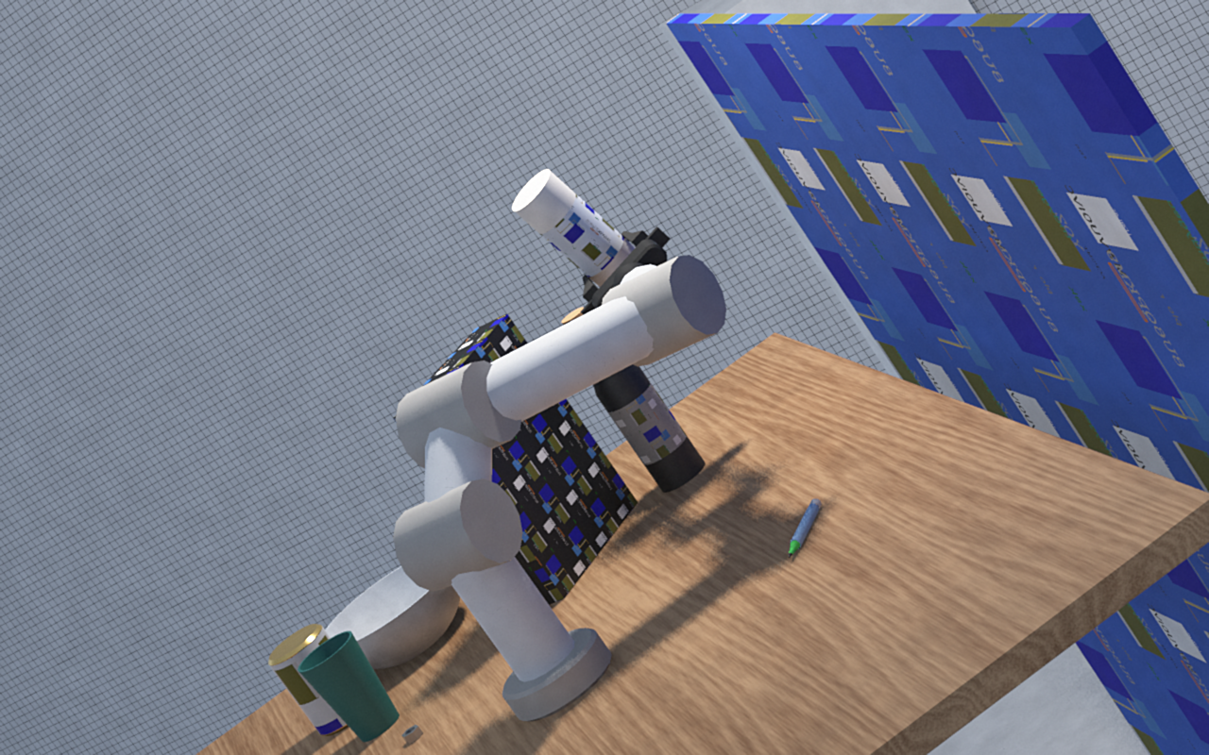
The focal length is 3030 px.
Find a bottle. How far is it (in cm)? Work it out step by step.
Position in the image: (571, 226)
Opposite edges: (526, 186), (617, 267)
Span in pixels = sqrt((617 - 526)^2 + (267 - 186)^2) = 122 px
Real span: about 13.5 cm
Distance from the camera = focal length * real span / span in pixels = 3030 * 13.5 / 122 = 335.3 cm
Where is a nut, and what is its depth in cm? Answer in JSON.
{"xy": [412, 734], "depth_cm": 322.5}
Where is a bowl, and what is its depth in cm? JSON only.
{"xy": [404, 629], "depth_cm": 344.4}
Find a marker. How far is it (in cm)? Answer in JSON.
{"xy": [805, 526], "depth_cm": 304.7}
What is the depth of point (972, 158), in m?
2.919
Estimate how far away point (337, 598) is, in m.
6.468
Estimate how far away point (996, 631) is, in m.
2.540
